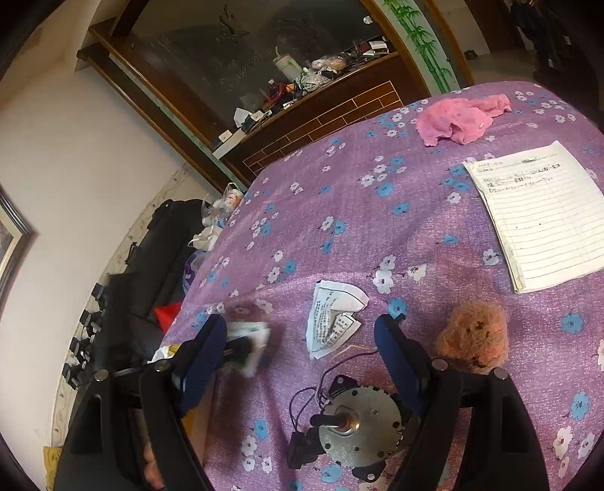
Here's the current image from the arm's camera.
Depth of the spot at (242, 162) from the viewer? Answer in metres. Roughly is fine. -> Roughly 1.36 m.
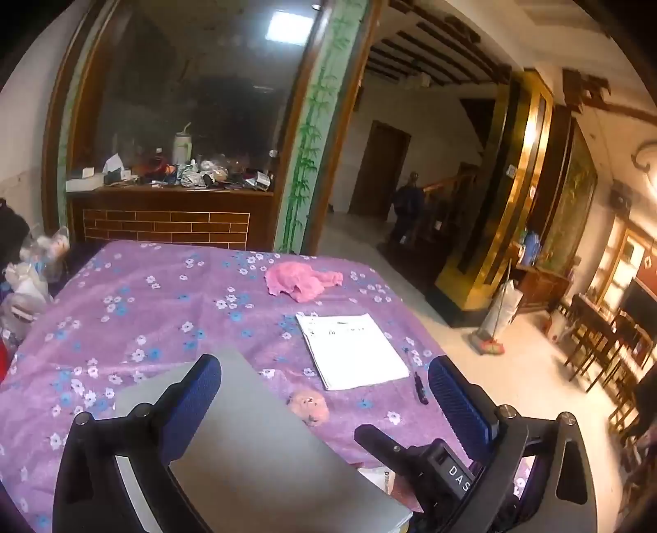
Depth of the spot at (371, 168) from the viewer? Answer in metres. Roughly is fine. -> Roughly 4.28 m.
